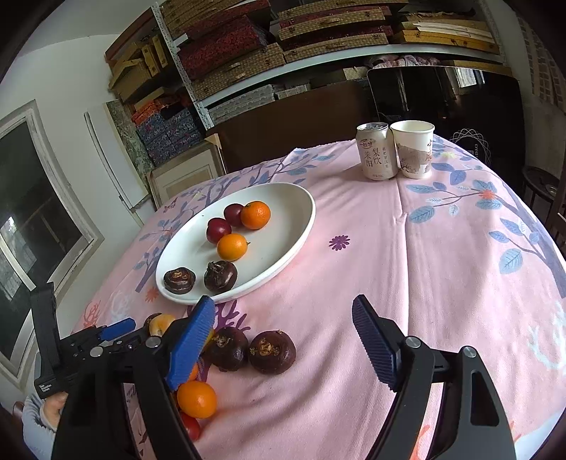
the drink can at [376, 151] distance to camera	29.9 cm.
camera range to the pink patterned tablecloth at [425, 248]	19.8 cm.
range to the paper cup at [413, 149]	26.3 cm.
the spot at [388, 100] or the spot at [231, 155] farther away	The spot at [231, 155].
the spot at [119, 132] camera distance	106.4 cm.
